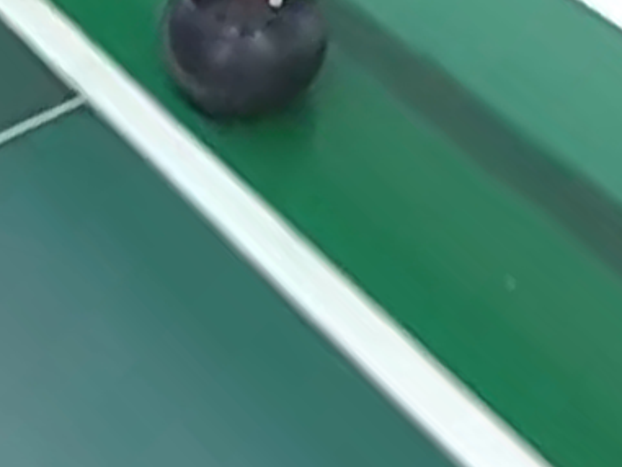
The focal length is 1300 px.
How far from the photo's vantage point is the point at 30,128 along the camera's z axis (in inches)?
40.35

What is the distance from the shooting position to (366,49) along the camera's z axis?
1022mm

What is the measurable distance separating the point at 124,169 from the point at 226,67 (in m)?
0.116

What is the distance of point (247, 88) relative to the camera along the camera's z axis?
99.0 cm

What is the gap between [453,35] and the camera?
4.124ft

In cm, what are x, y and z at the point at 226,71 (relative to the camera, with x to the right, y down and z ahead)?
(-6.5, -12.3, 97.8)

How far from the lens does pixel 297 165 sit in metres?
1.076

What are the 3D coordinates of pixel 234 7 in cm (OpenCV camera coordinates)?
(-5.8, -17.2, 97.4)

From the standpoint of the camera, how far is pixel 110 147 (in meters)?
1.021

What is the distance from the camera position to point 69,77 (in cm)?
104.2

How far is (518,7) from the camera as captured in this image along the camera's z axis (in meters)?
1.236

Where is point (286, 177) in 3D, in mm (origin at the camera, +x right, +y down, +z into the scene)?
(-21, -48, 1093)

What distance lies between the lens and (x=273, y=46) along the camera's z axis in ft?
3.201

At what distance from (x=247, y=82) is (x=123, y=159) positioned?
0.118 m
